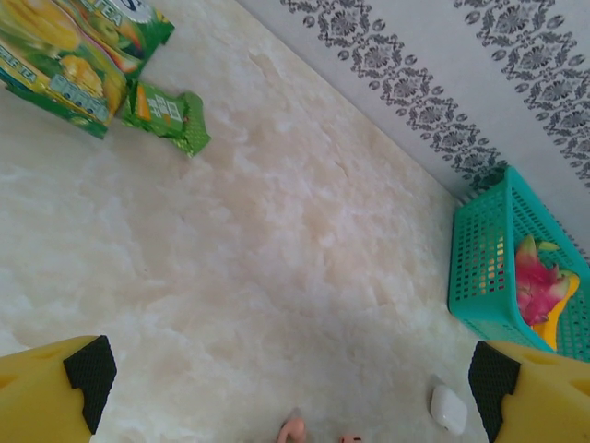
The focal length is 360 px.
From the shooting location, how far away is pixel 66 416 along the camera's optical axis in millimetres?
78

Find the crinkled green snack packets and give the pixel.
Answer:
[64,54]

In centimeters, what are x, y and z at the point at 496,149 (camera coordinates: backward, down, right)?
(-53.4, -11.2, 30.8)

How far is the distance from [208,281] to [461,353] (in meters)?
0.410

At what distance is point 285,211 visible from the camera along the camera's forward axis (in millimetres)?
380

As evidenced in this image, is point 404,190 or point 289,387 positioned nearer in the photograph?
point 289,387

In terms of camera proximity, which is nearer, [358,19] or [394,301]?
[358,19]

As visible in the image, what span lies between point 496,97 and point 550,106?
69 millimetres

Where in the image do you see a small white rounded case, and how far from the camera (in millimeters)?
(449, 408), 437 millimeters

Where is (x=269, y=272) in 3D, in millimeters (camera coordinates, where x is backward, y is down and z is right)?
(-347, 46, -18)

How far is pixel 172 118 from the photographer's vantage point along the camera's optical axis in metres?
0.303

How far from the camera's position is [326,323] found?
37.6 centimetres

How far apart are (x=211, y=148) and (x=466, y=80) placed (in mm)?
333

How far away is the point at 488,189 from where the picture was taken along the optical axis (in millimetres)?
613

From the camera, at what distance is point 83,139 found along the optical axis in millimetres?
271

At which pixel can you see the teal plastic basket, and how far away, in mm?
[498, 268], 475 mm

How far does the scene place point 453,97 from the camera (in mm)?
476

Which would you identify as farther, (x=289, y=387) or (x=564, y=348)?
(x=564, y=348)

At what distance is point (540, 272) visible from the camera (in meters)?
0.541

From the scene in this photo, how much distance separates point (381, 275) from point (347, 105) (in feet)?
0.776
